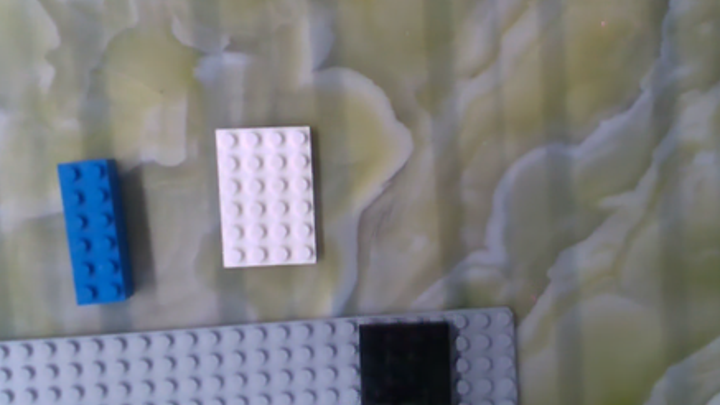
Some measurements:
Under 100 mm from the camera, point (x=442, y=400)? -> no
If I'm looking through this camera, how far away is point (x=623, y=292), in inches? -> ~10.4 in
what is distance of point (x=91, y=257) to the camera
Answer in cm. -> ~25.5 cm
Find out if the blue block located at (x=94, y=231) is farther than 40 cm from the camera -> no
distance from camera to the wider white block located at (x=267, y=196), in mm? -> ~260 mm
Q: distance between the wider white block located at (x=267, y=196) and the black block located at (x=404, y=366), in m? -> ~0.077 m
